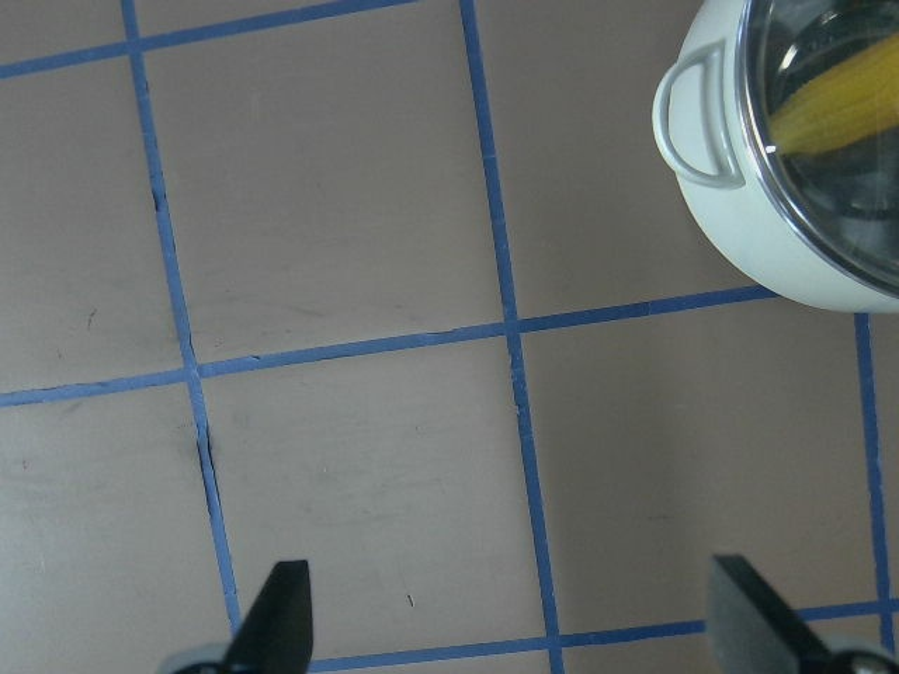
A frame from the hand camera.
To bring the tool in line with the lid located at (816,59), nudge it right.
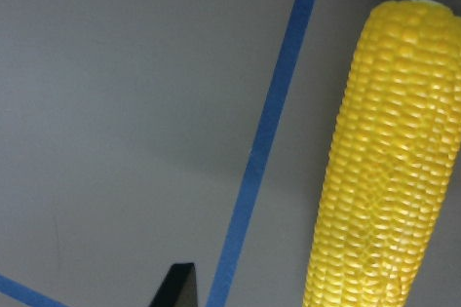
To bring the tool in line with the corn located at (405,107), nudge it right.
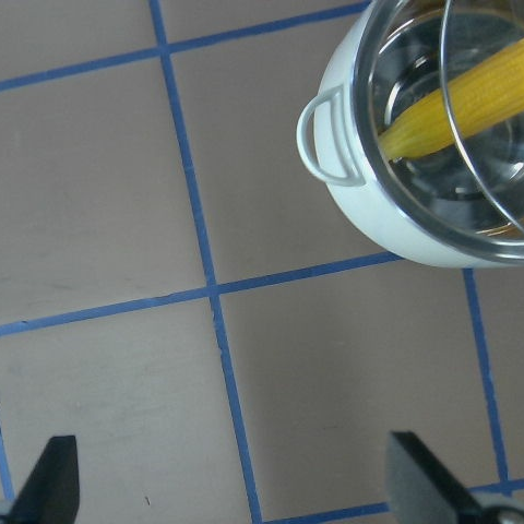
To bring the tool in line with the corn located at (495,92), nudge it right.
